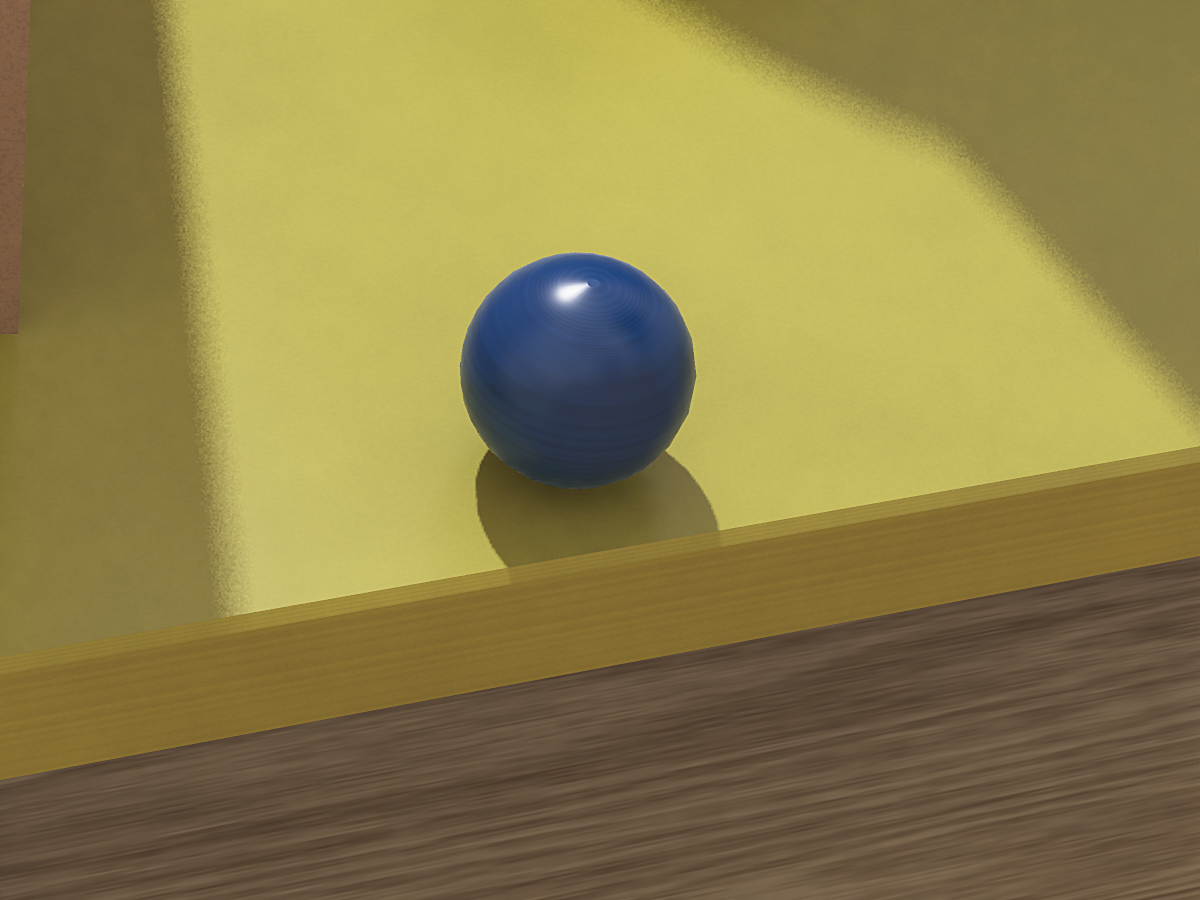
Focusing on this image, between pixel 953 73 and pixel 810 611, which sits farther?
pixel 953 73

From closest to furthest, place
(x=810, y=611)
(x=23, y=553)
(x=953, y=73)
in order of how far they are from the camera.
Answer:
1. (x=23, y=553)
2. (x=810, y=611)
3. (x=953, y=73)

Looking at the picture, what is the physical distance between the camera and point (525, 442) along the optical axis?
627 millimetres

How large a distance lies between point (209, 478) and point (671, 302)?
3.27 inches

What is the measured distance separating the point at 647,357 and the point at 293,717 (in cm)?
8.6

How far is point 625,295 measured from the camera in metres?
0.626

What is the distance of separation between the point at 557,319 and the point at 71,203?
0.110 m

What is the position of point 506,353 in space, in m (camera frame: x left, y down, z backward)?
(0.015, -0.016, -0.624)

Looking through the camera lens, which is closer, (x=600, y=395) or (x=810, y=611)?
(x=600, y=395)

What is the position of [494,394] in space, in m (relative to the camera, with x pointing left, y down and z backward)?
(0.017, -0.009, -0.626)

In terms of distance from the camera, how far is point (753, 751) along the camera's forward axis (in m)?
1.865

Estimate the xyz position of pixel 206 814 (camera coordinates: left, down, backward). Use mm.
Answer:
(186, 172, -1790)

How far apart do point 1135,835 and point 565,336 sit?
1.284 metres

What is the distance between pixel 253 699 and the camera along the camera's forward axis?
63.0 cm

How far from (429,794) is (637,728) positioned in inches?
4.51

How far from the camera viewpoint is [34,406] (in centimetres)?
64.5

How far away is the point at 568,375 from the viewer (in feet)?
2.034

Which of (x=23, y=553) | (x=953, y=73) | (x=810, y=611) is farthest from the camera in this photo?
(x=953, y=73)

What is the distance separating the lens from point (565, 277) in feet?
2.057

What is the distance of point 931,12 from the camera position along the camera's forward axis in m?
0.758

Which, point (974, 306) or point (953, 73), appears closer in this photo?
point (974, 306)

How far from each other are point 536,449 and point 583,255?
34 mm

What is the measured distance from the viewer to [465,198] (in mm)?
698
